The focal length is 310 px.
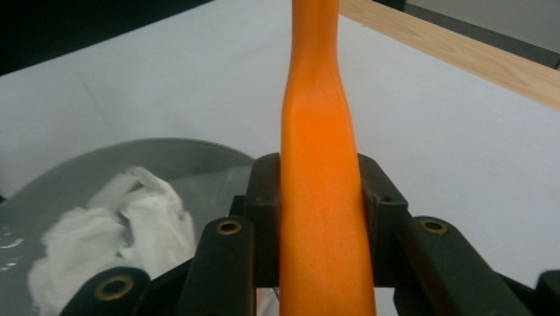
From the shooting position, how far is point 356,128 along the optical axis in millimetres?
256

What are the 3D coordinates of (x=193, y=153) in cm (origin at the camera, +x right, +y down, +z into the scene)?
(-6.6, -0.3, 23.8)

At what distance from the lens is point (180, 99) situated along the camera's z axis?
0.294m

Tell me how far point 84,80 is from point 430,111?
0.344m

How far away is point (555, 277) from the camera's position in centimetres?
5.7

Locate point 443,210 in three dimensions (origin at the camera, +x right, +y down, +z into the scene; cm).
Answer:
(10.9, 3.5, 20.2)

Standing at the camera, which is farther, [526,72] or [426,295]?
[526,72]

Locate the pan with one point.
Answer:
(169,153)

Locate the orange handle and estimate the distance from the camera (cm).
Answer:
(318,140), 9.5 cm

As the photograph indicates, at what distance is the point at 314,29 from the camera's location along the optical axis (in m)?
0.109

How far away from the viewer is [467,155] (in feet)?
0.756

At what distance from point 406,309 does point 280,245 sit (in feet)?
0.109

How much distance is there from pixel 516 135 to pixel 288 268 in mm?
253

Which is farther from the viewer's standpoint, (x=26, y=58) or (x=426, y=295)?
(x=26, y=58)

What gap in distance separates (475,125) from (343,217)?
8.95 inches

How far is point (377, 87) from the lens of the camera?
0.947 ft

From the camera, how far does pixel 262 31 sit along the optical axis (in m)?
0.369

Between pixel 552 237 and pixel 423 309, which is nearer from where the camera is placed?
pixel 423 309

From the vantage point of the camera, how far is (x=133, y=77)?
0.325m
